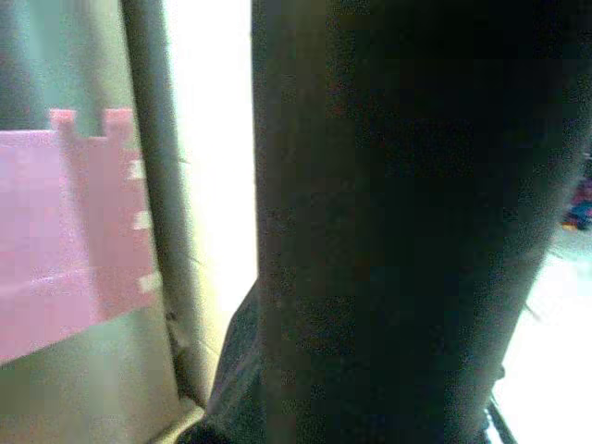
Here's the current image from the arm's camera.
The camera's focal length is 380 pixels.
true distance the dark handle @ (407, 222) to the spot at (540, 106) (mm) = 28
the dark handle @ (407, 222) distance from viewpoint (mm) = 68
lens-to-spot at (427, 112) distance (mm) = 62
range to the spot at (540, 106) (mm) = 60
